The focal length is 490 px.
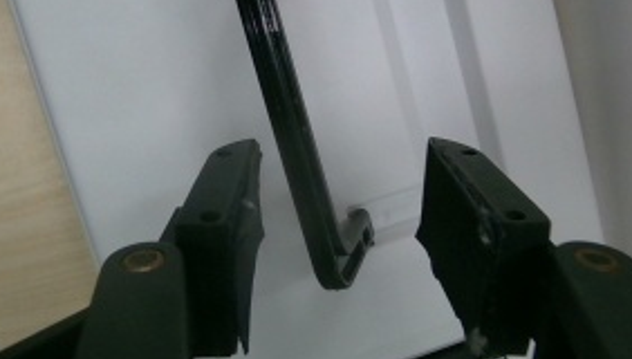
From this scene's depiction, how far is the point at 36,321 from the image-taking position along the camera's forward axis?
0.594ft

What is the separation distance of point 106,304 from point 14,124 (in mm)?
139

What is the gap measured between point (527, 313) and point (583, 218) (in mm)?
129

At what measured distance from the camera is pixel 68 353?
66mm

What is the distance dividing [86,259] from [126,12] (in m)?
0.091

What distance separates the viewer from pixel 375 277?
17.2 centimetres

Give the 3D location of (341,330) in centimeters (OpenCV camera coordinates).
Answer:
(0.9, 5.2, 17.3)

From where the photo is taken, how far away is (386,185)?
6.71 inches

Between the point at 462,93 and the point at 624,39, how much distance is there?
0.055 m

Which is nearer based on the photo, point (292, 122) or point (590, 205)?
point (292, 122)

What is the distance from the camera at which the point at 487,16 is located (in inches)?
6.74

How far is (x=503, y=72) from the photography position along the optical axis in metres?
0.175

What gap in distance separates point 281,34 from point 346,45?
4.9cm

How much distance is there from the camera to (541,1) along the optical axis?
0.175 meters

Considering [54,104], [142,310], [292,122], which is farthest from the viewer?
[54,104]

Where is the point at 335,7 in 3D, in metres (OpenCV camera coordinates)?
(0.006, -0.059, 0.164)

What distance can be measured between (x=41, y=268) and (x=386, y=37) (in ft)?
0.496

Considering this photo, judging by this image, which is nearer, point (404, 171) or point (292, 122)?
point (292, 122)

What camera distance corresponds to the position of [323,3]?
163 millimetres

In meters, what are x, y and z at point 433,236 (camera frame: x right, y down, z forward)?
(0.024, 0.012, 0.104)

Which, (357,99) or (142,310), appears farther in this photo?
(357,99)

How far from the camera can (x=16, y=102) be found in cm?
16.8

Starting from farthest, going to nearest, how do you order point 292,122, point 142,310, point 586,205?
1. point 586,205
2. point 292,122
3. point 142,310
